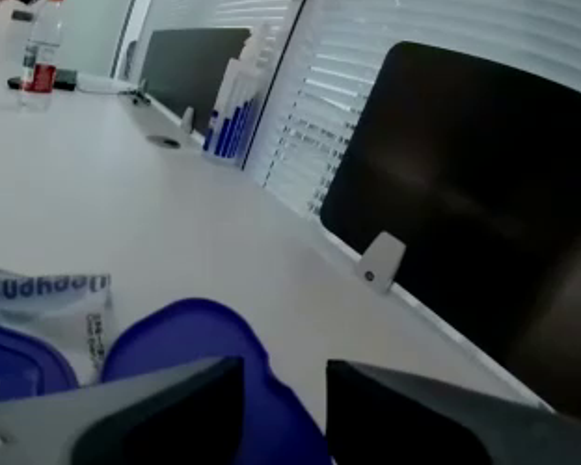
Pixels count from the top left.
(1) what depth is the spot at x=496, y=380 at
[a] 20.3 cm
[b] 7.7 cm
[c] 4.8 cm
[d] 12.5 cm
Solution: [a]
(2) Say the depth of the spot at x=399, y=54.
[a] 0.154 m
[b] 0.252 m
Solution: [b]
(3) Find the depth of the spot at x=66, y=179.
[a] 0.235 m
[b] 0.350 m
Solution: [a]
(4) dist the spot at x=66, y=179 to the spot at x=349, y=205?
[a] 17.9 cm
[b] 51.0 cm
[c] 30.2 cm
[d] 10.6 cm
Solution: [c]
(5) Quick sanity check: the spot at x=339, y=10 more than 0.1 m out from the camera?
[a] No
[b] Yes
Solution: [b]
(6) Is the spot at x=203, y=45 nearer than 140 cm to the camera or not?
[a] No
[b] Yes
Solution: [b]
